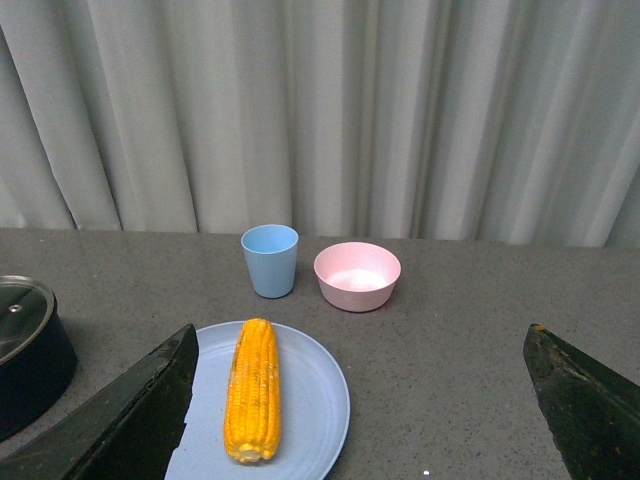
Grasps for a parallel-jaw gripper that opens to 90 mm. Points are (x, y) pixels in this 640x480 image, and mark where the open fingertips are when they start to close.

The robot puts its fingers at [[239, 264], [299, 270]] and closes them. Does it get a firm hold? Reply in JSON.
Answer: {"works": true}

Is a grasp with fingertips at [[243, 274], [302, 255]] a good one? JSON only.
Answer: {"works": true}

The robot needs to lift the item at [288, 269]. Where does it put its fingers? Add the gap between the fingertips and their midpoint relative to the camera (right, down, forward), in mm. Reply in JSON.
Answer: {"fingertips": [[242, 271], [303, 263]], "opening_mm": 83, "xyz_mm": [-63, 31, 537]}

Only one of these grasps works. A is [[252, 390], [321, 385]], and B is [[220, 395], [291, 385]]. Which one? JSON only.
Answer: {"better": "B", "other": "finger_hits_object"}

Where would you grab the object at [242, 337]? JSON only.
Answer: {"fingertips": [[221, 389], [290, 384]]}

